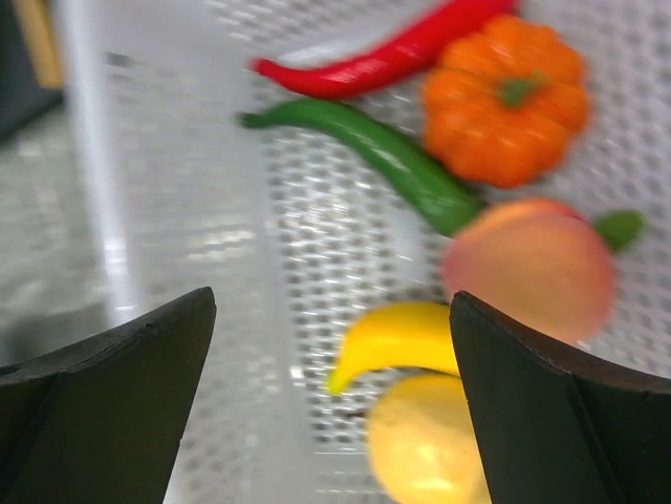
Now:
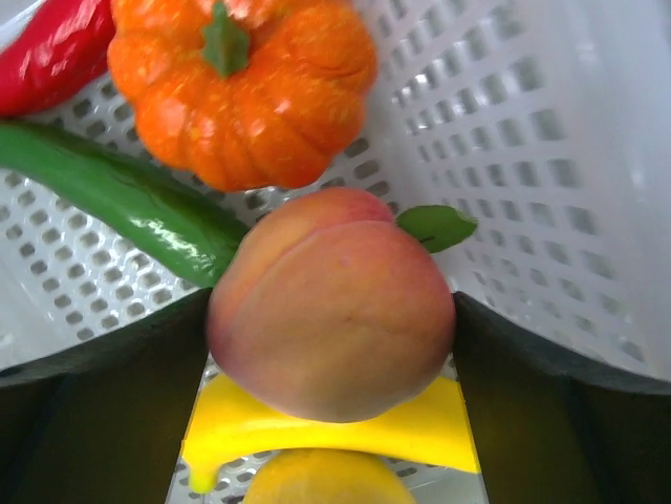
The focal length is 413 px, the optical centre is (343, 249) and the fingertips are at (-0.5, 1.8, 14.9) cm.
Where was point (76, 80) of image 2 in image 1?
[380, 83]
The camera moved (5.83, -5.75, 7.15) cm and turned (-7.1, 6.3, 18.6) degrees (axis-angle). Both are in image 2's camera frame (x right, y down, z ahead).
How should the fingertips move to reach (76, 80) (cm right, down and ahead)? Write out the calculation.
In image 1: (380, 83)
Lens distortion: small
Corrected for the turn = (380, 83) rotated by (7.1, -6.3, -18.6) degrees = (269, 24)
Disparity in x = 269 − 76 = 193 px
Pixels from centre = 269 − 343 = -74 px
Depth = (focal length × move right − pixels from centre × move ahead) ÷ disparity = (413 × 5.83 − (-74) × 7.15) ÷ 193 = (2407.79 − (-529.1)) ÷ 193 = 2936.89 ÷ 193 = 15.2 cm
Right of the camera ≈ -10.0 cm
Down from the camera ≈ -6.3 cm
Offset = (right, down, depth) − fingertips = (-10.0, -6.3, 15.2) − (-0.5, 1.8, 14.9) = (-9.5, -8.1, 0.3) cm
Is that point where the fingertips would close? no
